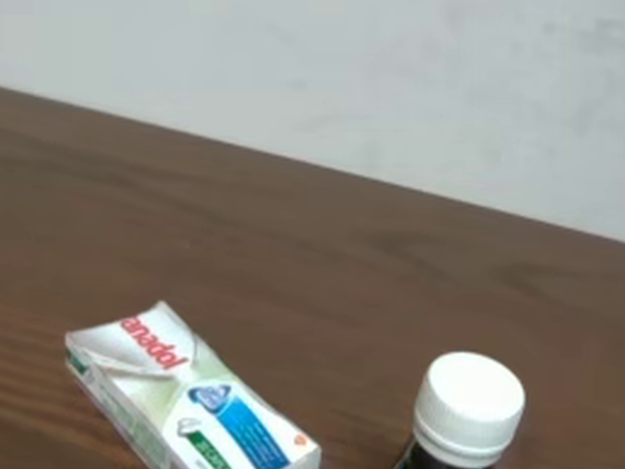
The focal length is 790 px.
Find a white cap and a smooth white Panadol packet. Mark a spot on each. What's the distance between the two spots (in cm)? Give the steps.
White cap: pixel (473, 392), depth ≈ 22.2 cm
Smooth white Panadol packet: pixel (229, 455), depth ≈ 29.5 cm
Offset across the image ≈ 8.6 cm
Depth offset = 29.5 − 22.2 = 7.3 cm
Total distance = √(offset across the image² + depth offset²) = √(8.6² + 7.3²) = 11.3 cm
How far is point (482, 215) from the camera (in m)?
0.60
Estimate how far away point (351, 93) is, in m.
0.58
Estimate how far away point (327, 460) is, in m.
0.35
